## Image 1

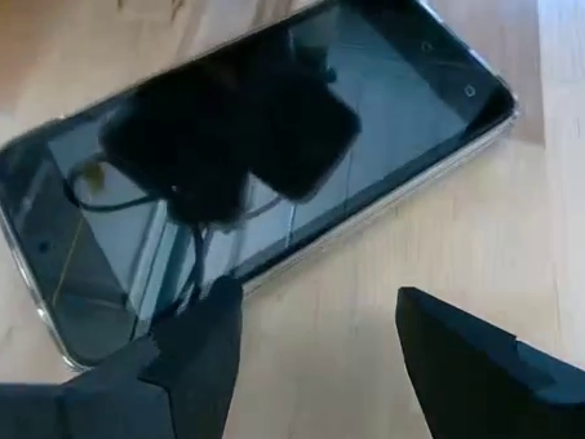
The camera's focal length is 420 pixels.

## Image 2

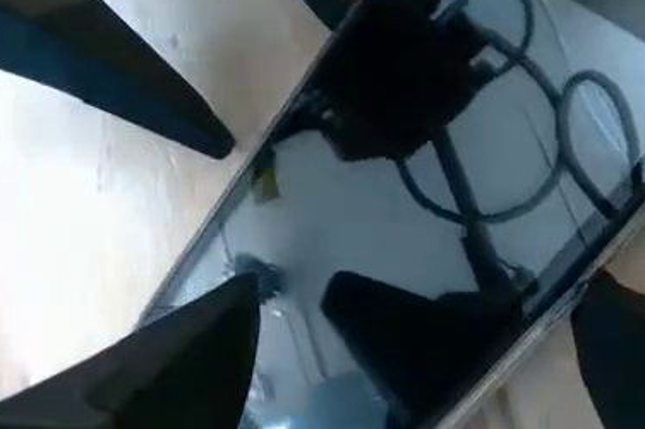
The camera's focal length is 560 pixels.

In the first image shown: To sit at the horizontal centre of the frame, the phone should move right.
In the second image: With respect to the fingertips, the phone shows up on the right side of the frame.
